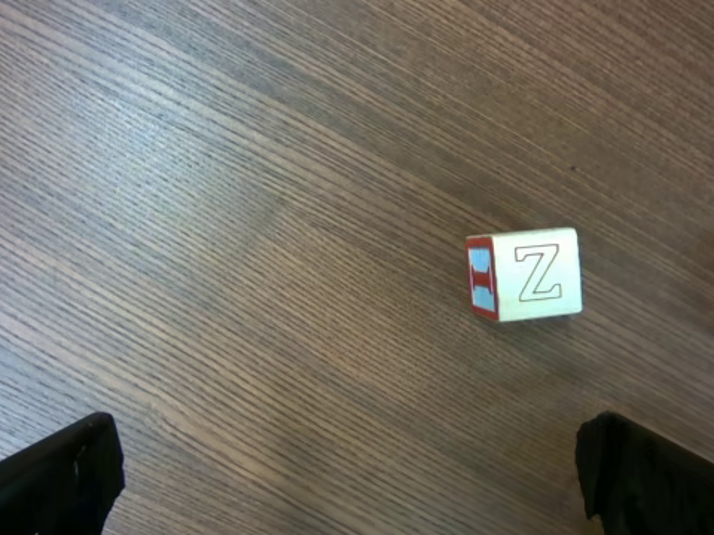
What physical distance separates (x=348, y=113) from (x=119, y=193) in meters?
0.09

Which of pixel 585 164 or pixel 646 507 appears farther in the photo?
pixel 585 164

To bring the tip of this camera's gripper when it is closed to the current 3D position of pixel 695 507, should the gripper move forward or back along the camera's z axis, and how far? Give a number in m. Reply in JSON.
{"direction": "back", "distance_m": 0.029}

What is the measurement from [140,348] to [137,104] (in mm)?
92

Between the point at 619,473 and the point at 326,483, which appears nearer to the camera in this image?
the point at 619,473

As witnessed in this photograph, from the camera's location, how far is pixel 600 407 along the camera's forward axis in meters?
0.20

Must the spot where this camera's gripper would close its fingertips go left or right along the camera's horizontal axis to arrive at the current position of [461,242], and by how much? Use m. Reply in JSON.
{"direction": "right", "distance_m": 0.042}

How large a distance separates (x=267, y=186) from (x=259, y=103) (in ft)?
0.10

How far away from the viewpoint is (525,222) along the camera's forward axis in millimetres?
194

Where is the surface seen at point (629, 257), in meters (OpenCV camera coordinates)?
(0.113, -0.004, 0.199)

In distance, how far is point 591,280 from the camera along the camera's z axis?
197 millimetres

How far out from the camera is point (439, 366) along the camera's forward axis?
19.3 cm

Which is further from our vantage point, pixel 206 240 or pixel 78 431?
pixel 206 240

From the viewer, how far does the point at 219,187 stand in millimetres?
184

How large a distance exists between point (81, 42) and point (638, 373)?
10.09 inches

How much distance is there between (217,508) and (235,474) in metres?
0.01

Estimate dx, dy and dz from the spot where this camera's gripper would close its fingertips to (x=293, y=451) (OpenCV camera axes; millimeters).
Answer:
(-24, 38, 94)

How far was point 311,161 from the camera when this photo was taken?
186mm

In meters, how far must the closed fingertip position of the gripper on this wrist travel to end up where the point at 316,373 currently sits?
0.10

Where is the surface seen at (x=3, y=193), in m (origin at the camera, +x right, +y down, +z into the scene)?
(-0.130, -0.027, 0.177)

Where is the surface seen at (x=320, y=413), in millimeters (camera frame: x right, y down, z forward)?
(-14, 58, 190)

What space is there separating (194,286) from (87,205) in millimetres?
49

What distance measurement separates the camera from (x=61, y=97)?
0.584ft

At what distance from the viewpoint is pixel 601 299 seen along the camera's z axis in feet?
0.65

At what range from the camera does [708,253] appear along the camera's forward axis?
0.661ft
